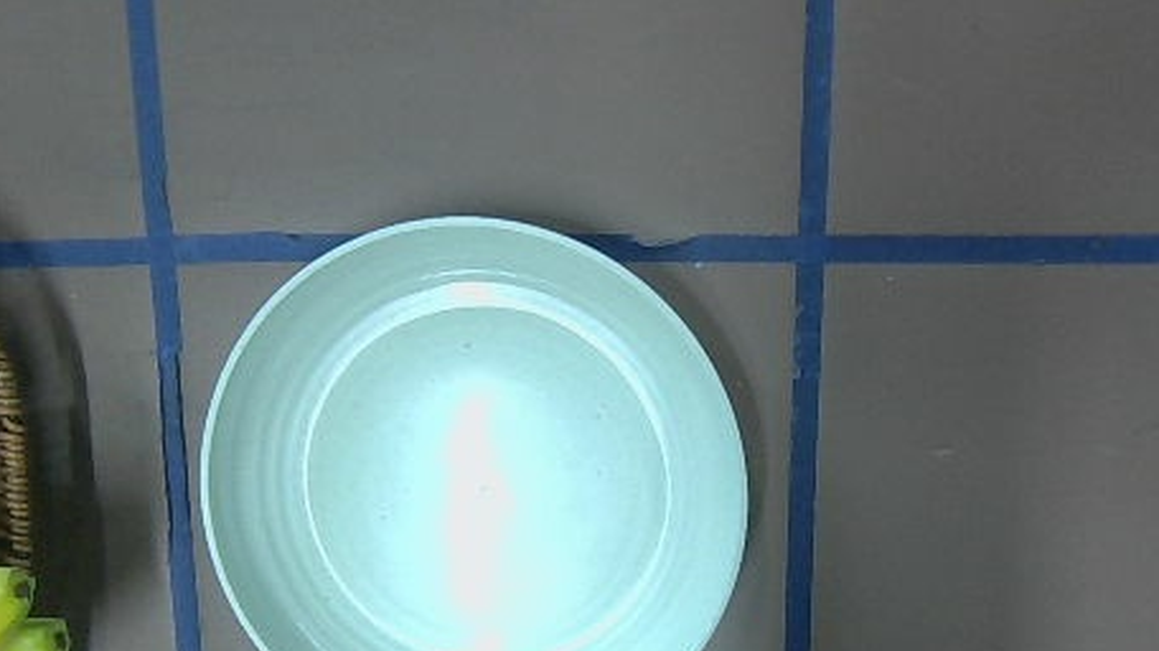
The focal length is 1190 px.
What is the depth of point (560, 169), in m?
0.421
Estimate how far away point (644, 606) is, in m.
0.441
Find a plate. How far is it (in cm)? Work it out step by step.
Position in the image: (471, 464)
Endpoints: (202, 489), (745, 489)
Apparent size = 745 - 202 = 543 px
Physical size ≈ 19.5 cm
Distance = focal length × physical size / apparent size = 1190 × 19.5 / 543 = 42.7 cm
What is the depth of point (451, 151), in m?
0.422
